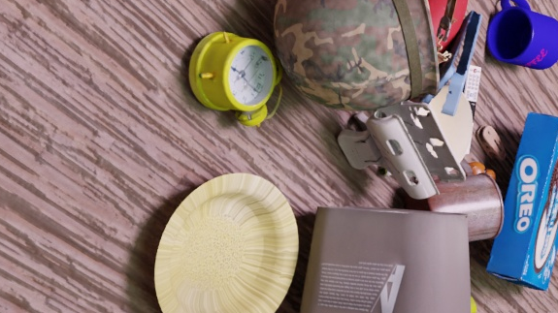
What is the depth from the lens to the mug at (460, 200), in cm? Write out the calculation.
Edges: (405, 201), (502, 201)
Physical span parallel to the image plane ≈ 12.8 cm
Span in pixels = 502 - 405 = 97 px
Focal length ≈ 890 px
Distance = focal length × physical span / span in pixels = 890 × 12.8 / 97 = 117.4 cm
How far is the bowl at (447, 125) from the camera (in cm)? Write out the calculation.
Edges: (438, 92), (471, 152)
Physical span parallel to the image plane ≈ 8.9 cm
Span in pixels = √((471 - 438)² + (152 - 92)²) = 68 px
Distance = focal length × physical span / span in pixels = 890 × 8.9 / 68 = 116.5 cm
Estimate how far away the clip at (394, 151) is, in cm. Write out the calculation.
Edges: (375, 110), (425, 199)
Physical span parallel to the image plane ≈ 12.1 cm
Span in pixels = √((425 - 375)² + (199 - 110)²) = 102 px
Distance = focal length × physical span / span in pixels = 890 × 12.1 / 102 = 105.6 cm
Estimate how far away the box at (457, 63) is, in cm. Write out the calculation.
Edges: (472, 11), (446, 114)
Physical span parallel to the image plane ≈ 13.4 cm
Span in pixels = √((472 - 446)² + (114 - 11)²) = 106 px
Distance = focal length × physical span / span in pixels = 890 × 13.4 / 106 = 112.5 cm
